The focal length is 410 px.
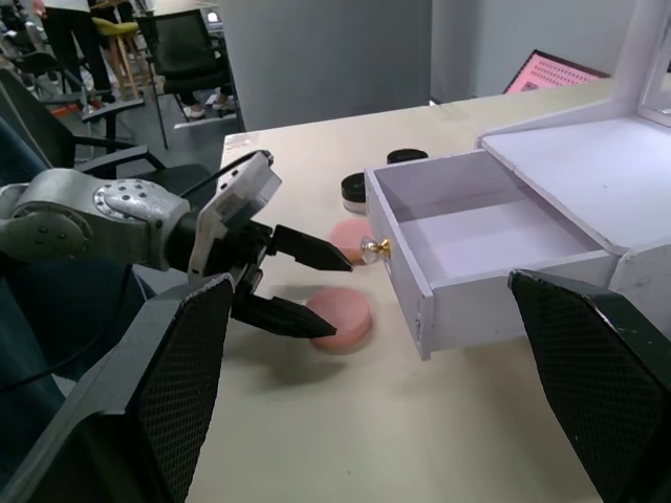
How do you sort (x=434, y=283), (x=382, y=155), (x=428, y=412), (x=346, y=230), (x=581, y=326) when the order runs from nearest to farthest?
(x=581, y=326) → (x=434, y=283) → (x=428, y=412) → (x=346, y=230) → (x=382, y=155)

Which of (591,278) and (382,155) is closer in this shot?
(591,278)

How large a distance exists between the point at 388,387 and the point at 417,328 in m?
0.084

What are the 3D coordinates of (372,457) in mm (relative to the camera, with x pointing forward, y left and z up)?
(241, -22, -123)

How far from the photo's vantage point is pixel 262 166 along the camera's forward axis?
277 mm

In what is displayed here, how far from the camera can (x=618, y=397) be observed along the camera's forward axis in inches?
2.64

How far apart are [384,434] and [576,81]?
3.465ft

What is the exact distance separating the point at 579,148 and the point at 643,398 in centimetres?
27.0

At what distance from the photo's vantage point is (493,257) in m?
0.268

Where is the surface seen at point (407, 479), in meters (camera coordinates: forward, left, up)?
(0.228, -0.040, -0.130)

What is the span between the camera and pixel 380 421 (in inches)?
10.20

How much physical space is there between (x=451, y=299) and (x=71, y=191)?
0.268 metres

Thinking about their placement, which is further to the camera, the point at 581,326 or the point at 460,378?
the point at 460,378

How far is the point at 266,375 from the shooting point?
11.75 inches

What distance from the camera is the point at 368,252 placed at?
25.8 cm

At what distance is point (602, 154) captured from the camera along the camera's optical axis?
273 mm

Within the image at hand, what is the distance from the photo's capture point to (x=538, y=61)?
1.078 metres

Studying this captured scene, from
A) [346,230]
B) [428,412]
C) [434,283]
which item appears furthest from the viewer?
[346,230]

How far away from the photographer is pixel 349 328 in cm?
31.0

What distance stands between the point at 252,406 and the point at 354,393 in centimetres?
7.0

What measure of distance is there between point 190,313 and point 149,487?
0.028m

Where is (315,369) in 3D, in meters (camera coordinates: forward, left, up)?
(0.299, 0.015, -0.088)
